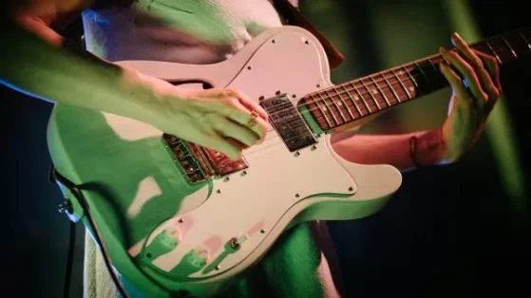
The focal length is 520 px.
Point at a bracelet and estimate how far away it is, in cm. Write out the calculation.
Pixel: (413, 151)
Edge pixels: (412, 136), (417, 168)
Size in pixels = √((417 - 412)² + (168 - 136)²) = 32 px
Actual size ≈ 5.1 cm
Depth = focal length × actual size / size in pixels = 520 × 5.1 / 32 = 82.9 cm
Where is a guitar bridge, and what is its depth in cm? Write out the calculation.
Pixel: (201, 160)
Edge pixels: (163, 140), (246, 168)
Size in pixels = √((246 - 163)² + (168 - 140)²) = 88 px
Actual size ≈ 9.8 cm
Depth = focal length × actual size / size in pixels = 520 × 9.8 / 88 = 57.9 cm
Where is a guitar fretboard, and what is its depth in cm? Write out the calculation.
Pixel: (401, 83)
Edge pixels: (312, 114), (530, 38)
Size in pixels = √((530 - 312)² + (114 - 38)²) = 231 px
Actual size ≈ 31.8 cm
Depth = focal length × actual size / size in pixels = 520 × 31.8 / 231 = 71.6 cm
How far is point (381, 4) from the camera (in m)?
1.06
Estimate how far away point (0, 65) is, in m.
0.49
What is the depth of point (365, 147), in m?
0.82
